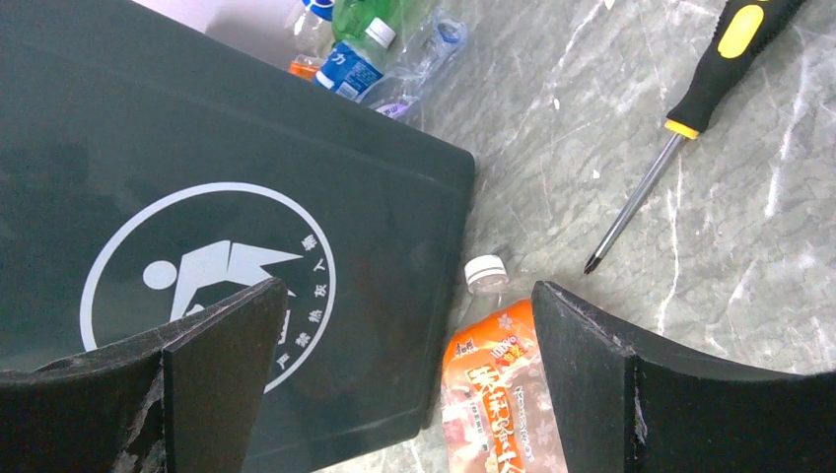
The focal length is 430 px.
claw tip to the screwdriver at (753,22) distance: 21 centimetres.
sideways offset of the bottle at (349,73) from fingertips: Left 8 centimetres.
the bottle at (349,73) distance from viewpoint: 48 centimetres.
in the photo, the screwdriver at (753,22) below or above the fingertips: Above.
